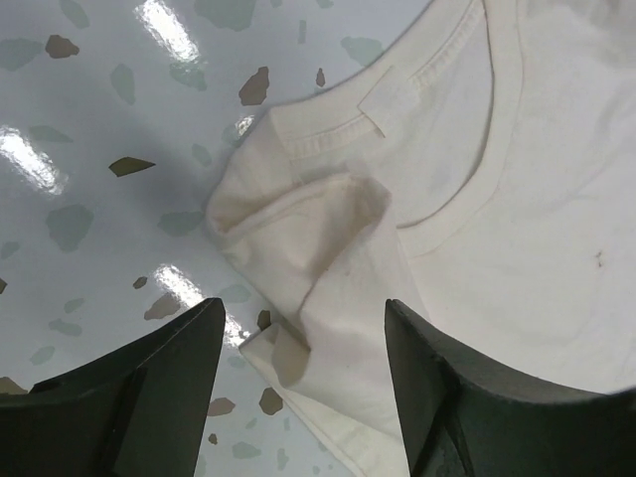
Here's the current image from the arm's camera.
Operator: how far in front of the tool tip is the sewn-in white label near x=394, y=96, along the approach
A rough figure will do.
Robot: 5 inches
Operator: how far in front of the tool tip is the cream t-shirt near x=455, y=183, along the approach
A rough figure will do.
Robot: 4 inches
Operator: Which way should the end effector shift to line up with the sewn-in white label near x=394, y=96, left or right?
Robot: right
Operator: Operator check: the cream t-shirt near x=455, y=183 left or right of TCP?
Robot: right
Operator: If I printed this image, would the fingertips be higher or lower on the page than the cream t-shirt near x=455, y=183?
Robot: lower
